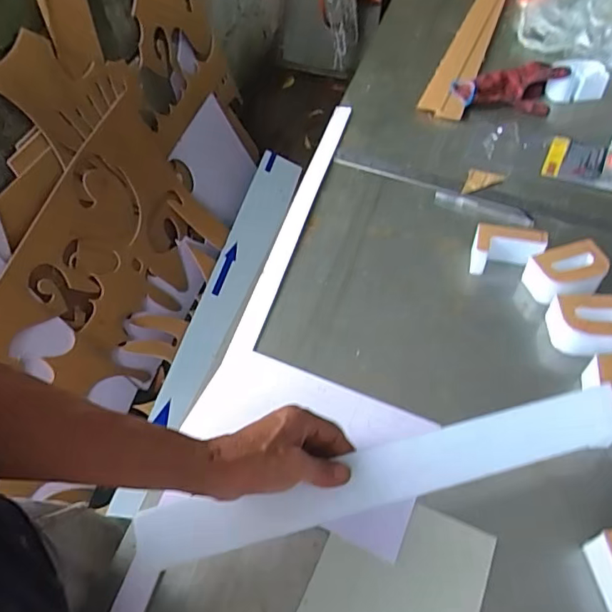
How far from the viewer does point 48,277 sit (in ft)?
3.909

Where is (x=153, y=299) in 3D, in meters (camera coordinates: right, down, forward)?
(-0.438, -0.020, 1.504)

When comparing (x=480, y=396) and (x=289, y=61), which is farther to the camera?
(x=289, y=61)

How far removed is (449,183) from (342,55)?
1759 mm

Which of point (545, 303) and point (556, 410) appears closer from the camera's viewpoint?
point (556, 410)

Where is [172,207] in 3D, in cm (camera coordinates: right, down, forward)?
(-40.7, -30.1, 159.1)

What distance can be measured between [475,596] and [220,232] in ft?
4.687

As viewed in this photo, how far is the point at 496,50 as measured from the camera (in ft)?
3.574

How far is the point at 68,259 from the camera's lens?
4.064 ft

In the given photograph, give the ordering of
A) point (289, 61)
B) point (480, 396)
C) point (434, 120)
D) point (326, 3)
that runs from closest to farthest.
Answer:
1. point (480, 396)
2. point (434, 120)
3. point (326, 3)
4. point (289, 61)

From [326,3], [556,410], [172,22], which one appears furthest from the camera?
[326,3]

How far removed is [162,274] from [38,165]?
471mm

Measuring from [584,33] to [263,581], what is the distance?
1.010 metres

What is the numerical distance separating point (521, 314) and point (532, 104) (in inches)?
17.56

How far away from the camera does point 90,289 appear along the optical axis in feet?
4.285

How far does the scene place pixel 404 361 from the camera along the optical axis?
58.9 centimetres

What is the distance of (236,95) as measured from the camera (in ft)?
6.552

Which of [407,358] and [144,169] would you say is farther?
[144,169]

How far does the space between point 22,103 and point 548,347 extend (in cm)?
109.2

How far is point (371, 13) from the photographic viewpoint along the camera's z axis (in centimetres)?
239.3

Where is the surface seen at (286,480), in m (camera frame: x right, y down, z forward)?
(-0.016, 0.139, 0.416)

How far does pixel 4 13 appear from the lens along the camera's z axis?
1010mm

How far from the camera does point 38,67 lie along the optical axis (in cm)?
109.1
